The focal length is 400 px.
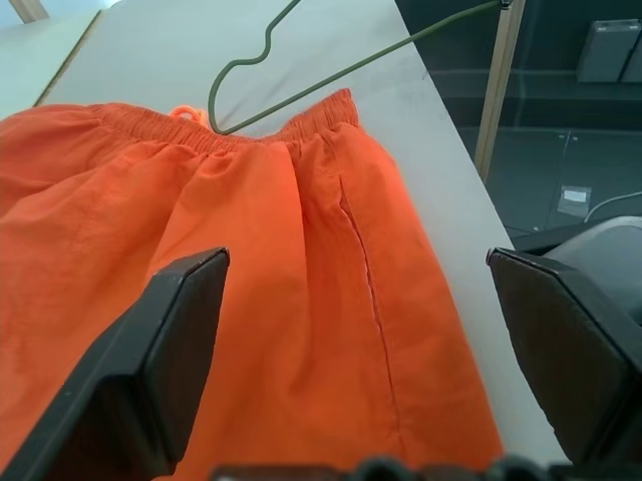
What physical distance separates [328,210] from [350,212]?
0.012 metres

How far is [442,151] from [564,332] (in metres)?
0.198

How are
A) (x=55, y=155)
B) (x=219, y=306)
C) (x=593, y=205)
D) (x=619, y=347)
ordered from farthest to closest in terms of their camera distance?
(x=593, y=205) > (x=55, y=155) > (x=219, y=306) > (x=619, y=347)

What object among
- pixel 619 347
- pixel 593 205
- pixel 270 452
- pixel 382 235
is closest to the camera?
pixel 619 347

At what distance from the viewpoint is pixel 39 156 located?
0.275m

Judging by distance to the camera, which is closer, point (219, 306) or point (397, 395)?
point (219, 306)

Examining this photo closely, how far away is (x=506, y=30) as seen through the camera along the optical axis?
26.69 inches

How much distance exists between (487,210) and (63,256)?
233 mm

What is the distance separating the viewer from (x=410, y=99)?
0.298 m

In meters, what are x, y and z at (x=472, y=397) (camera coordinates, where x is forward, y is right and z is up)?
(0.133, 0.051, -0.053)

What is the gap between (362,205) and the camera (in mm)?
191

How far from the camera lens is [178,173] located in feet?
0.811

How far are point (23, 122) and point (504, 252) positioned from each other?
0.330m

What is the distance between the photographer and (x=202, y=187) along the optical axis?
0.214m

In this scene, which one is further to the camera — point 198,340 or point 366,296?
point 366,296

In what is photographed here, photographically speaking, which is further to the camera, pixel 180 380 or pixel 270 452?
pixel 270 452

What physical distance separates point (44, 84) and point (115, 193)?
323mm

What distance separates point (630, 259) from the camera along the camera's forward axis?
1.027ft

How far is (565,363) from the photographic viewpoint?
73mm

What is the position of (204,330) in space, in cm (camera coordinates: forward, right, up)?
(8.2, -2.4, -1.9)

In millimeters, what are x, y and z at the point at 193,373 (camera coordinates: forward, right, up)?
(75, -25, -25)

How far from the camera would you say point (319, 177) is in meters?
0.210

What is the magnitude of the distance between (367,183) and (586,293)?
136 mm
